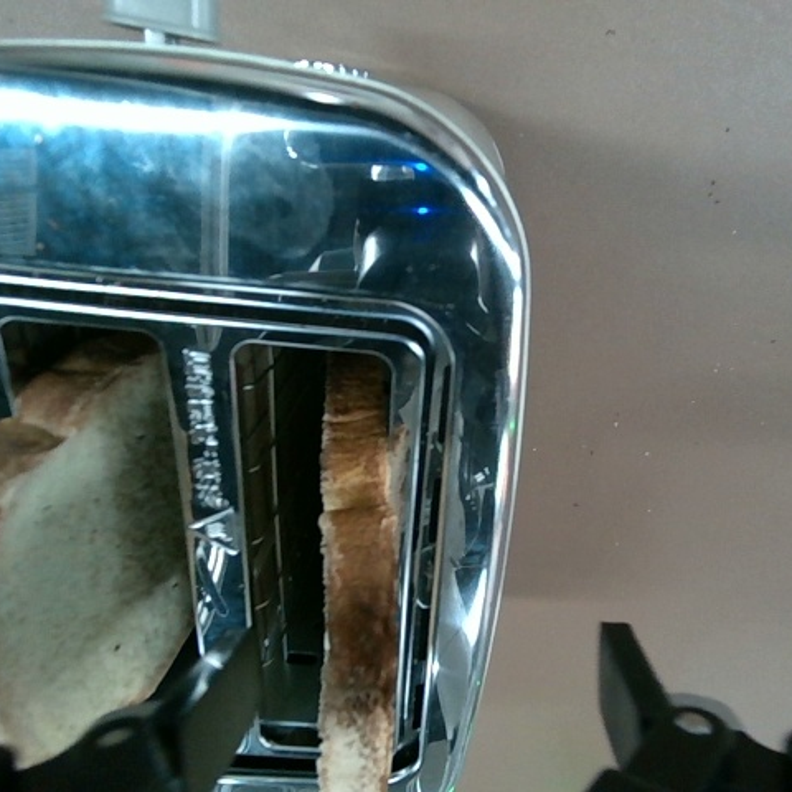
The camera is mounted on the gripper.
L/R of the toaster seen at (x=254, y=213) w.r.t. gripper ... Left.
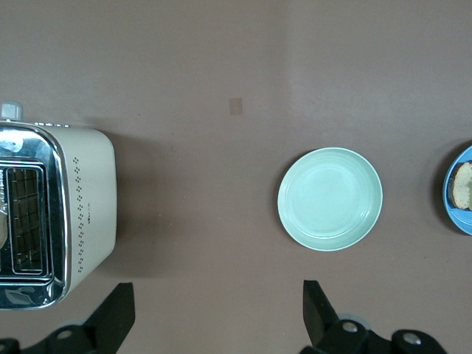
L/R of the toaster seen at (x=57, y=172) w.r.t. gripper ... Left.
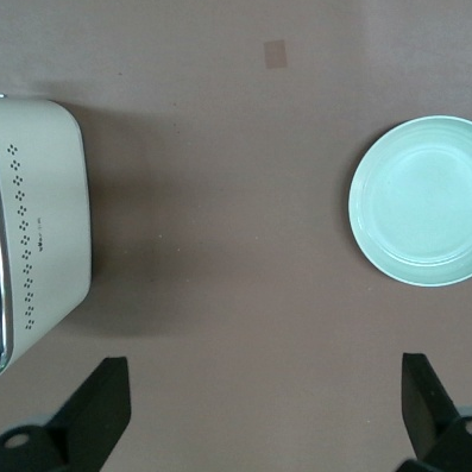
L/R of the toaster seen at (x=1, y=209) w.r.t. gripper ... Left.
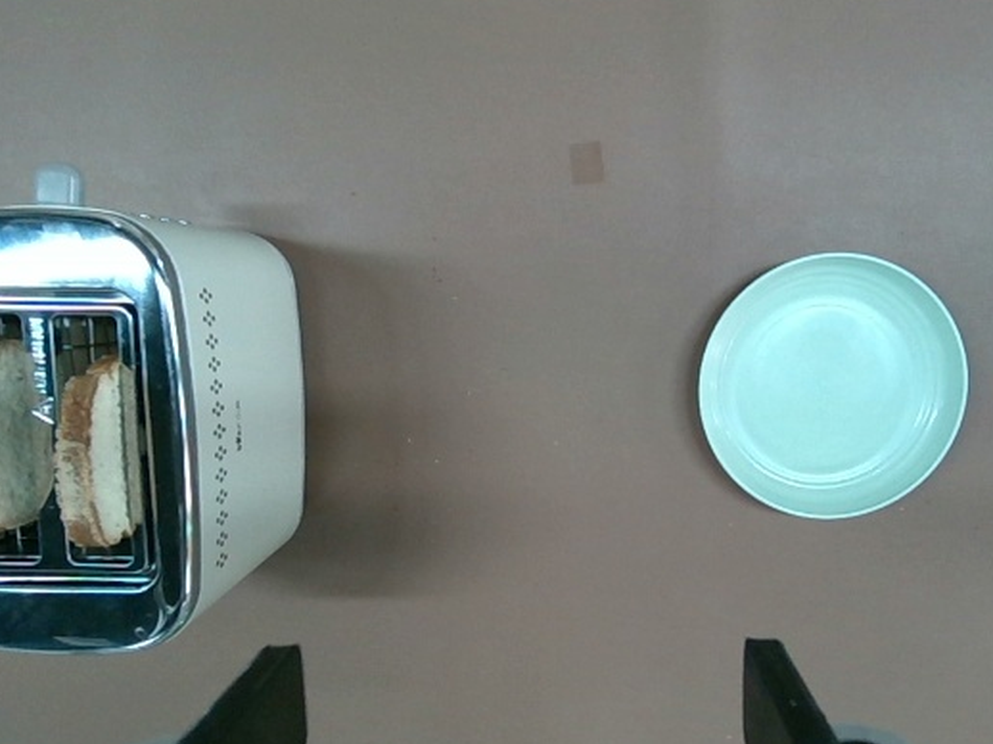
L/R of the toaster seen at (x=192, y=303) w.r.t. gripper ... Left.
